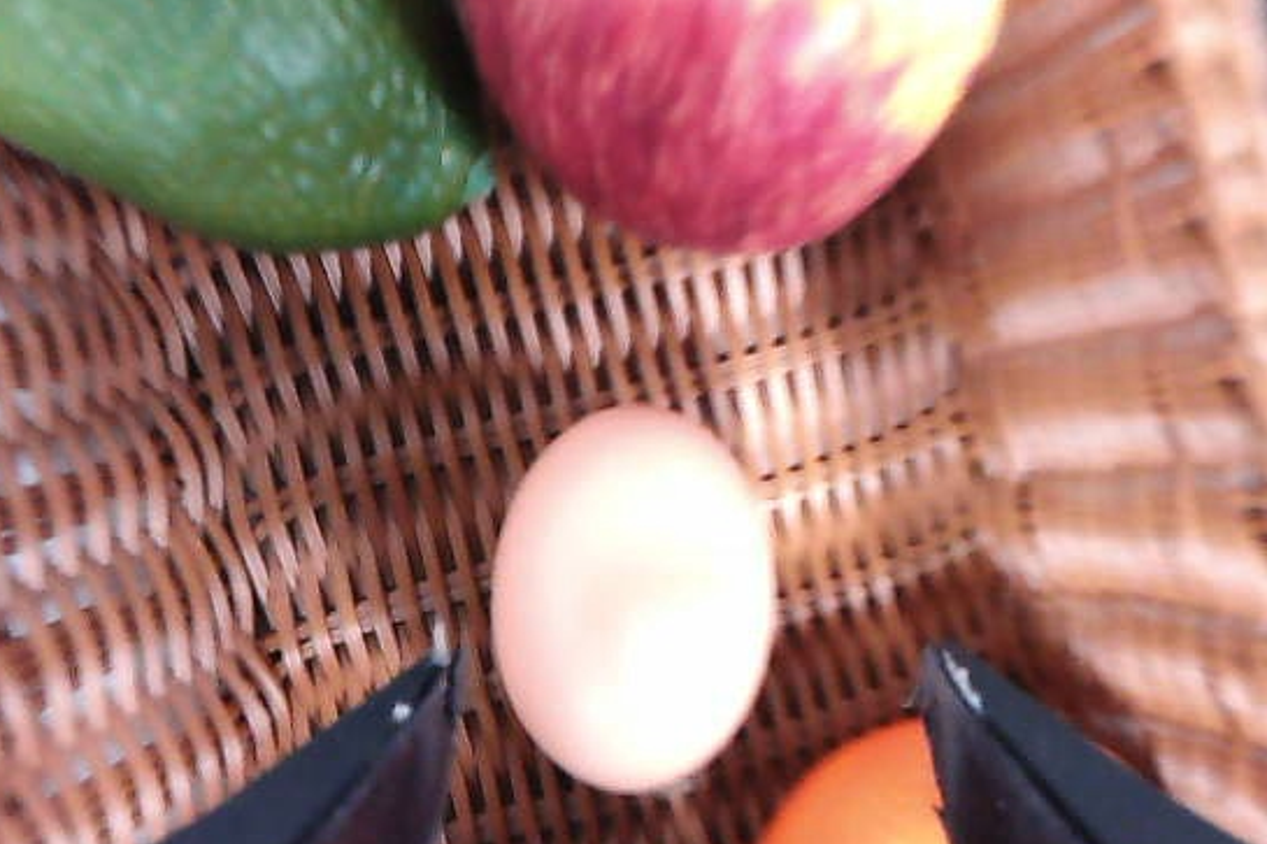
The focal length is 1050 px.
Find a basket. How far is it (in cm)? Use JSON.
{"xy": [1096, 405], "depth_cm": 16.6}
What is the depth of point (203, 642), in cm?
17.2
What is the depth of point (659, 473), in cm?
15.1
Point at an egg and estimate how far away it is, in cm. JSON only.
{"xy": [633, 591], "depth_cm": 14.8}
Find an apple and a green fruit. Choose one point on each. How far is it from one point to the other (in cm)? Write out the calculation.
Apple: at (731, 31), depth ≈ 11.5 cm
Green fruit: at (187, 56), depth ≈ 12.9 cm
Offset across the image ≈ 6.6 cm
Depth offset = 12.9 - 11.5 = 1.4 cm
Total distance = sqrt(offset across the image^2 + depth offset^2) = sqrt(6.6^2 + 1.4^2) = 6.7 cm
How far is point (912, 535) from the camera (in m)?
0.196
